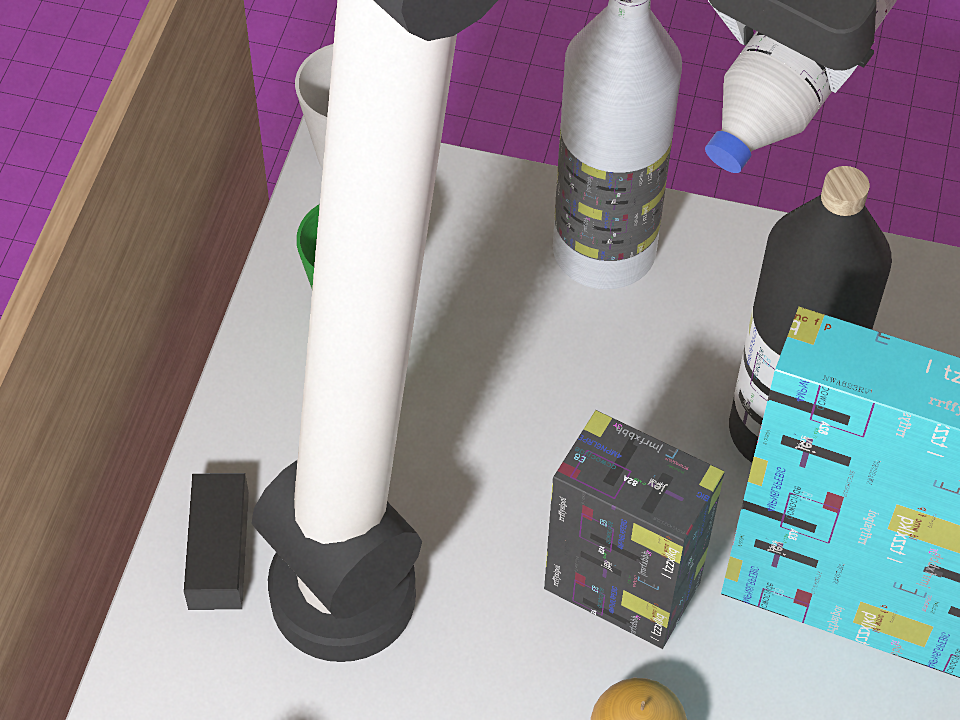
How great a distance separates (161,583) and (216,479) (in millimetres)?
89

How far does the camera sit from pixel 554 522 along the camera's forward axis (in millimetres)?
1430

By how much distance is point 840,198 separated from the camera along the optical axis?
1.337 m

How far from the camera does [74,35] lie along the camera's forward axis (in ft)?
9.465

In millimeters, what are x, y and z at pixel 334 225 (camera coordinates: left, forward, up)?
(83, 1148, 77)

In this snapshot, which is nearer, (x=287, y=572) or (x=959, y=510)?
(x=959, y=510)

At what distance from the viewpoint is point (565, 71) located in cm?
150.6

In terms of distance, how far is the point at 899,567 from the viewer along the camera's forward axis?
1392 mm

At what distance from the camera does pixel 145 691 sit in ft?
4.833

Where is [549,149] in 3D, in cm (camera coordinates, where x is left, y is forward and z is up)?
(-9.6, 277.7, 29.1)

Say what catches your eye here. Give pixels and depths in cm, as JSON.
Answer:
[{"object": "block", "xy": [216, 541], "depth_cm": 150.5}]

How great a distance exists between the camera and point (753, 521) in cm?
141.7

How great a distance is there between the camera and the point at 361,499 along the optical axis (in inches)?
53.10

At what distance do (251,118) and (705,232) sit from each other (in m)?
0.418

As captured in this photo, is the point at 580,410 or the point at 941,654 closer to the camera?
the point at 941,654

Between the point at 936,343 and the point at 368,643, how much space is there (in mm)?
538

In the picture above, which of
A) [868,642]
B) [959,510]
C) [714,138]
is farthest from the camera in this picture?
[868,642]

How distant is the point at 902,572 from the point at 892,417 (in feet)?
0.605
